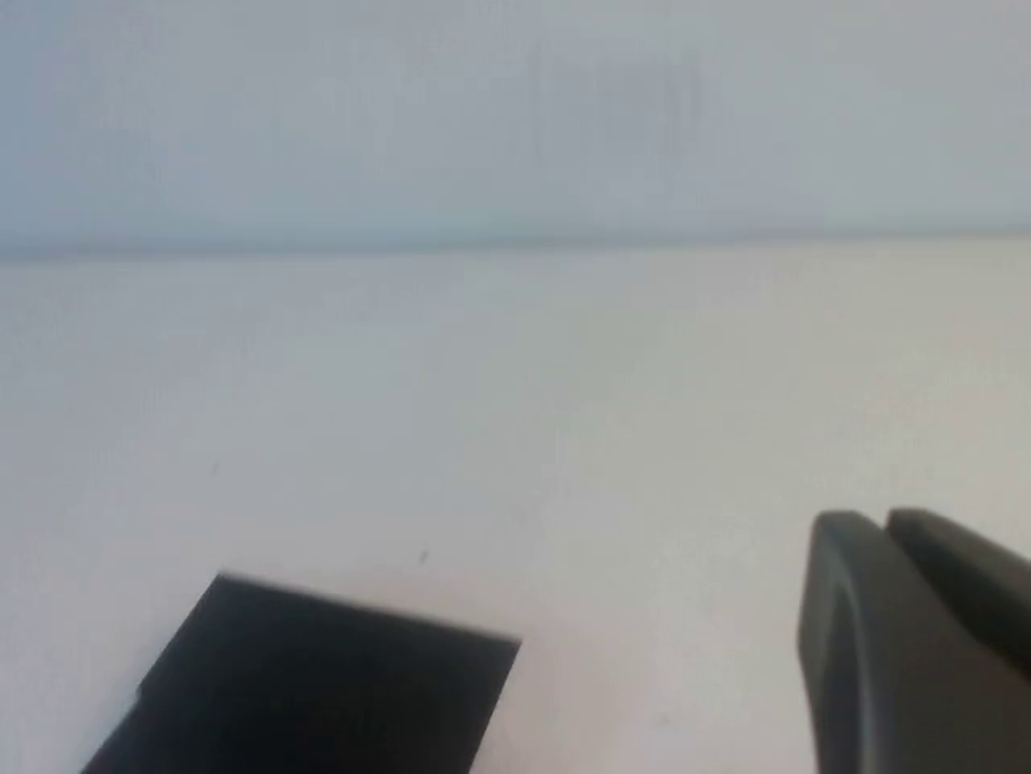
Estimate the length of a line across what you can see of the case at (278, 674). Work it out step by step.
Actual size ≈ 17.1 cm
Opposite edges: (147, 674), (506, 674)
Size in pixels = 506 − 147 = 359 px
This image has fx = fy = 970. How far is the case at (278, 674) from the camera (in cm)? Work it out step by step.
Depth = focal length × actual size ÷ size in pixels = 970 × 17.1 ÷ 359 = 46.2 cm
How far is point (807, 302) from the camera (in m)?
0.698
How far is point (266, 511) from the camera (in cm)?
59.1
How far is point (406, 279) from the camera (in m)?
0.798
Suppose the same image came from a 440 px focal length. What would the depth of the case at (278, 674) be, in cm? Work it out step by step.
Depth = focal length × actual size ÷ size in pixels = 440 × 17.1 ÷ 359 = 21.0 cm
